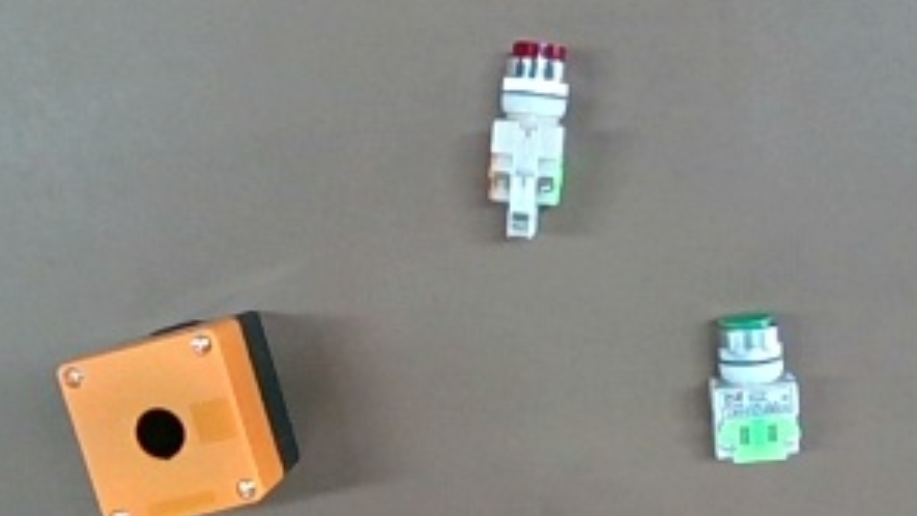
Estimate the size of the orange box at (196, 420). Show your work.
Physical span ≈ 8.4 cm
Edges: (86, 453), (280, 395)
Span in pixels = √((280 - 86)² + (453 - 395)²) = 202 px
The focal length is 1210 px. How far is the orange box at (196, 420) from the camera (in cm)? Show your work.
Depth = focal length × physical span / span in pixels = 1210 × 8.4 / 202 = 50.3 cm
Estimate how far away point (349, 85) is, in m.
0.541
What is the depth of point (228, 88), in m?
0.543
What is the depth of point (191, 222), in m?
0.554
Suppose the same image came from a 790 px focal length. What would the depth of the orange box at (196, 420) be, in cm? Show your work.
Depth = focal length × physical span / span in pixels = 790 × 8.4 / 202 = 32.9 cm
